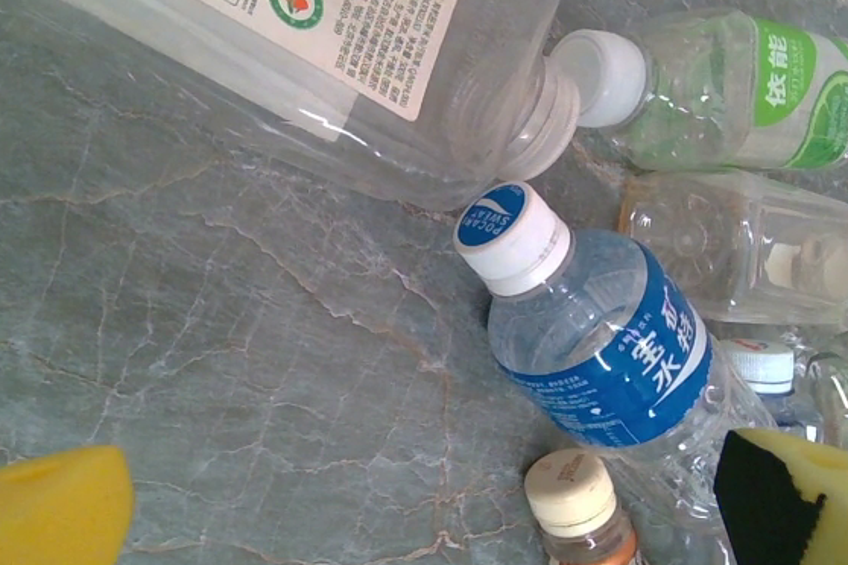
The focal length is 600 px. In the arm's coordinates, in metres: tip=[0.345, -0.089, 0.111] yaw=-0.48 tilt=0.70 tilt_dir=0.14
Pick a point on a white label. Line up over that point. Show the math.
White label: at (315, 11)
Spot straight below the gripper: (234, 340)
Gap right in the picture ≈ 0.005 m
Gap up in the picture ≈ 0.083 m
Picture right, in the arm's axes = (cos(yaw), sin(yaw)) = (cos(-0.48), sin(-0.48)) = (0.887, -0.462)
Picture up, in the arm's axes = (-sin(yaw), cos(yaw)) = (0.462, 0.887)
Move = gap right * picture right + gap up * picture up = 0.005 * (0.887, -0.462) + 0.083 * (0.462, 0.887) = (0.043, 0.071) m
New position = tip + move = (0.345, -0.089) + (0.043, 0.071) = (0.388, -0.018) m
Distance to move = sqrt(0.043^2 + 0.071^2) = 0.083 m
Lined up to begin with (within 0.02 m)? 0.083 >= 0.02, so no
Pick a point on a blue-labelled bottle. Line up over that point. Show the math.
Blue-labelled bottle: at (604, 337)
Spot straight below the gripper: (234, 340)
Gap right in the picture ≈ 0.090 m
Gap up in the picture ≈ 0.001 m
Picture right, in the arm's axes = (cos(yaw), sin(yaw)) = (cos(-0.48), sin(-0.48)) = (0.887, -0.462)
Picture up, in the arm's axes = (-sin(yaw), cos(yaw)) = (0.462, 0.887)
Move = gap right * picture right + gap up * picture up = 0.090 * (0.887, -0.462) + 0.001 * (0.462, 0.887) = (0.080, -0.041) m
New position = tip + move = (0.345, -0.089) + (0.080, -0.041) = (0.425, -0.130) m
Distance to move = sqrt(0.080^2 + (-0.041)^2) = 0.090 m
Lined up to begin with (within 0.02 m)? 0.090 >= 0.02, so no
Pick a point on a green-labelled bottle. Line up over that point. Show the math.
Green-labelled bottle: at (740, 87)
Spot straight below the gripper: (234, 340)
Gap right in the picture ≈ 0.163 m
Gap up in the picture ≈ 0.079 m
Picture right, in the arm's axes = (cos(yaw), sin(yaw)) = (cos(-0.48), sin(-0.48)) = (0.887, -0.462)
Picture up, in the arm's axes = (-sin(yaw), cos(yaw)) = (0.462, 0.887)
Move = gap right * picture right + gap up * picture up = 0.163 * (0.887, -0.462) + 0.079 * (0.462, 0.887) = (0.181, -0.005) m
New position = tip + move = (0.345, -0.089) + (0.181, -0.005) = (0.526, -0.094) m
Distance to move = sqrt(0.181^2 + (-0.005)^2) = 0.181 m
Lined up to begin with (within 0.02 m)? 0.181 >= 0.02, so no
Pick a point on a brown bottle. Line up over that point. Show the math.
Brown bottle: at (587, 527)
Spot straight below the gripper: (234, 340)
Gap right in the picture ≈ 0.116 m
Gap up in the picture ≈ -0.080 m
Picture right, in the arm's axes = (cos(yaw), sin(yaw)) = (cos(-0.48), sin(-0.48)) = (0.887, -0.462)
Picture up, in the arm's axes = (-sin(yaw), cos(yaw)) = (0.462, 0.887)
Move = gap right * picture right + gap up * picture up = 0.116 * (0.887, -0.462) + (-0.080) * (0.462, 0.887) = (0.066, -0.125) m
New position = tip + move = (0.345, -0.089) + (0.066, -0.125) = (0.411, -0.214) m
Distance to move = sqrt(0.066^2 + (-0.125)^2) = 0.141 m
Lined up to begin with (within 0.02 m)? 0.141 >= 0.02, so no
